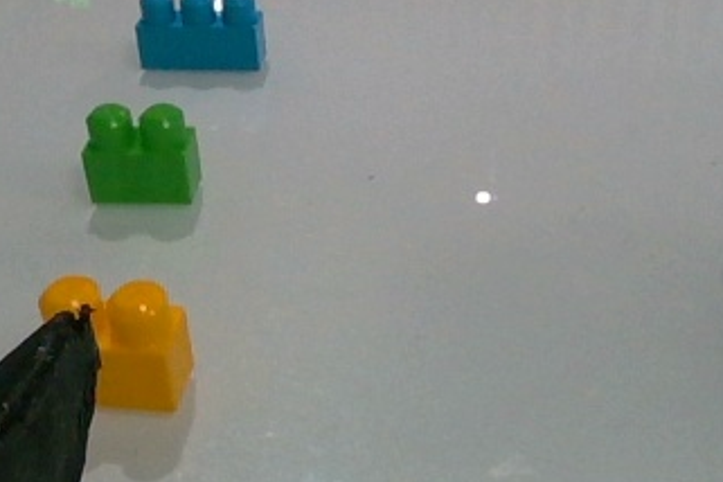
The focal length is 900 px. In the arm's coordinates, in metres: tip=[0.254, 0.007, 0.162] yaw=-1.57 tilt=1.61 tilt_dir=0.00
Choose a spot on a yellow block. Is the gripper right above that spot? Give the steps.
Yellow block: at (134, 338)
Where the gripper would land: below the image
Error right in the image ≈ -0.099 m
Error up in the image ≈ 0.222 m
Image right, in the arm's axes = (cos(yaw), sin(yaw)) = (cos(-1.57), sin(-1.57)) = (0.001, -1.000)
Image up, in the arm's axes = (-sin(yaw), cos(yaw)) = (1.000, 0.001)
Move = error right * image right + error up * image up = -0.099 * (0.001, -1.000) + 0.222 * (1.000, 0.001) = (0.222, 0.099) m
New position = tip + move = (0.254, 0.007) + (0.222, 0.099) = (0.476, 0.106) m
Length of the move = sqrt(0.222^2 + 0.099^2) = 0.243 m
Lined up (within 0.02 m)? 0.243 >= 0.02, so no
